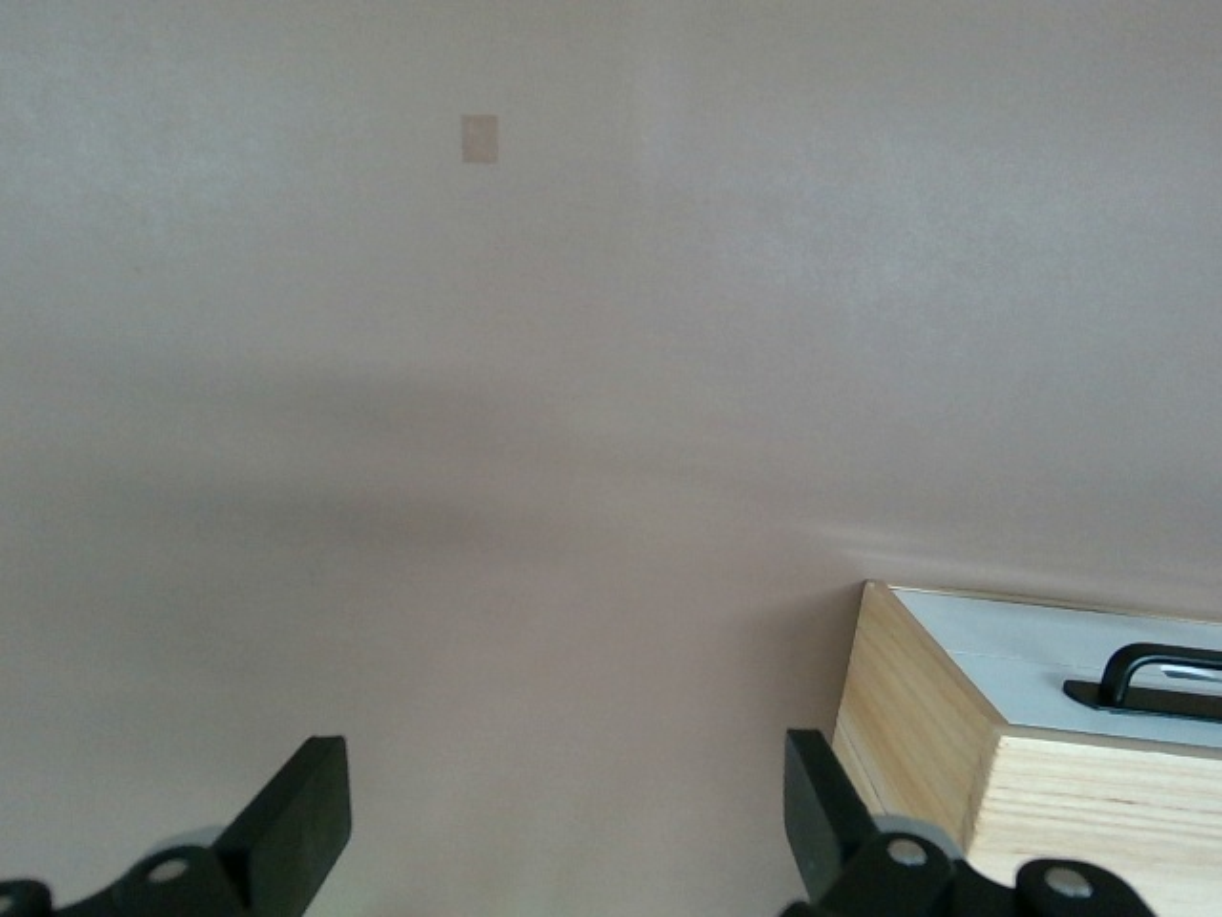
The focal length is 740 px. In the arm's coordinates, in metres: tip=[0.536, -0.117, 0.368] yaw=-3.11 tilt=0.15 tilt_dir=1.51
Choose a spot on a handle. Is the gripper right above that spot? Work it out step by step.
Handle: pixel (1114, 696)
Spot straight below the gripper: (608, 428)
Offset right in the image: about 0.270 m
Offset up in the image: about -0.120 m
Image right, in the arm's axes = (cos(yaw), sin(yaw)) = (cos(-3.11), sin(-3.11)) = (-1.000, -0.032)
Image up, in the arm's axes = (-sin(yaw), cos(yaw)) = (0.032, -1.000)
Move = offset right * image right + offset up * image up = 0.270 * (-1.000, -0.032) + (-0.120) * (0.032, -1.000) = (-0.274, 0.111) m
New position = tip + move = (0.536, -0.117) + (-0.274, 0.111) = (0.262, -0.006) m
Length of the move = sqrt((-0.274)^2 + 0.111^2) = 0.296 m
Lined up (within 0.02 m)? 0.296 >= 0.02, so no
